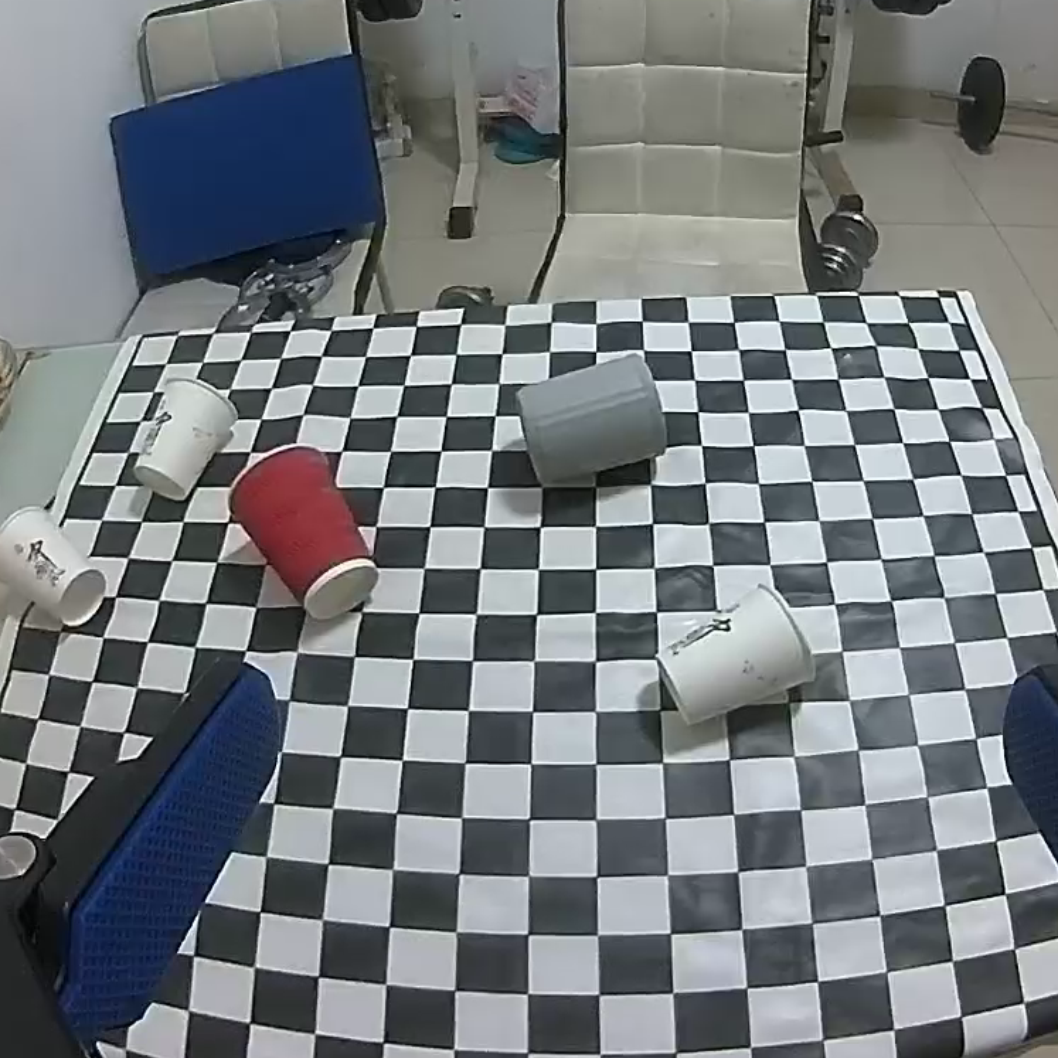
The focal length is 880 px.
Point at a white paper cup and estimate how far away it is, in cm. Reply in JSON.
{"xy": [744, 656], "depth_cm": 54.5}
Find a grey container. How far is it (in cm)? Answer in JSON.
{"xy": [594, 419], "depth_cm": 66.8}
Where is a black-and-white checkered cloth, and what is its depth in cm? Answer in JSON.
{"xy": [500, 892], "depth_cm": 49.0}
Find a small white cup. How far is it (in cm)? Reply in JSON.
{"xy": [27, 554], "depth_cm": 57.3}
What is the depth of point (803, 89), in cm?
132.0
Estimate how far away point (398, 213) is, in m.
2.231
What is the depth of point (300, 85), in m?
1.298
